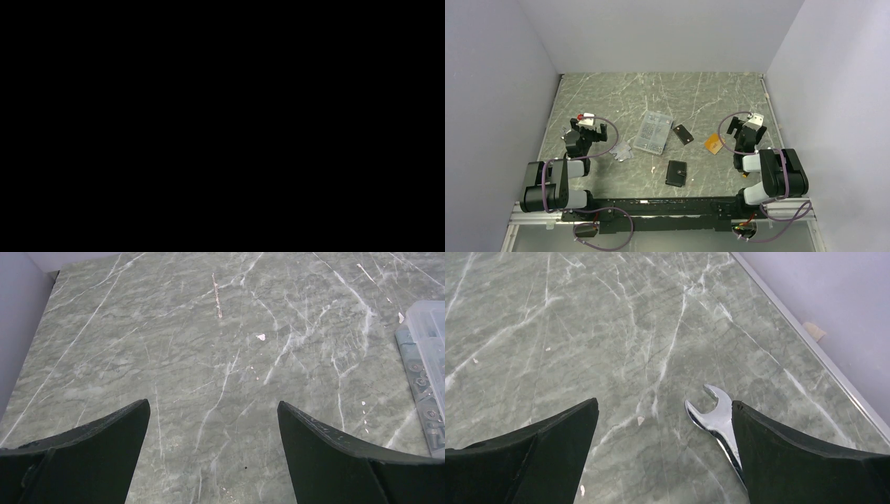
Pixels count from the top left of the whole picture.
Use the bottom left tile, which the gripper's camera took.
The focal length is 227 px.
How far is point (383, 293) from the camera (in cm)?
30.8
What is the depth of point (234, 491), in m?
0.201
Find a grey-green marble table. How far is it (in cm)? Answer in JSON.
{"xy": [210, 331], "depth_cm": 30.5}
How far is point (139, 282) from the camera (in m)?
0.376
